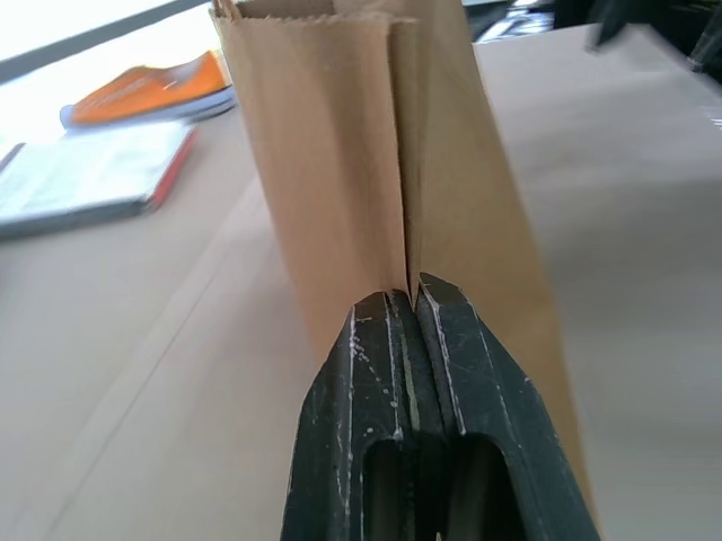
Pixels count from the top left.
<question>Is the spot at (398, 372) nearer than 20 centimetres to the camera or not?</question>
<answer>Yes</answer>
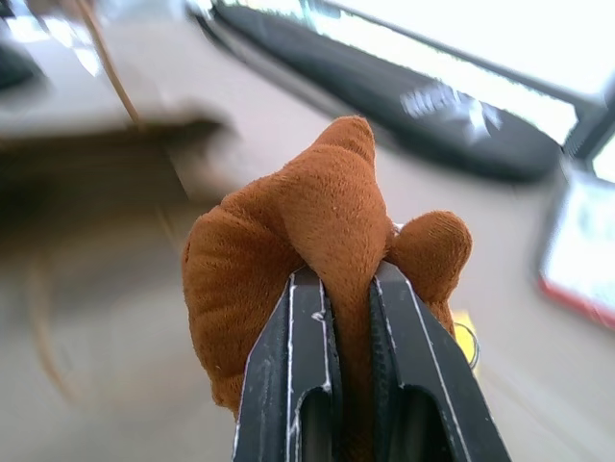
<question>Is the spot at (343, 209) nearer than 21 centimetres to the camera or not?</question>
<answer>Yes</answer>
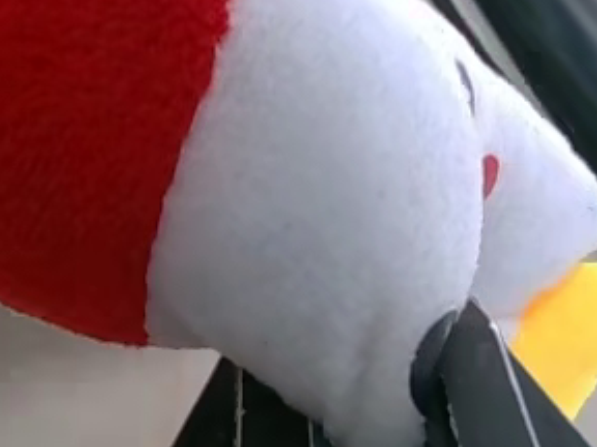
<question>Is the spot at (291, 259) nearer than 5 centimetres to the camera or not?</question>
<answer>No</answer>
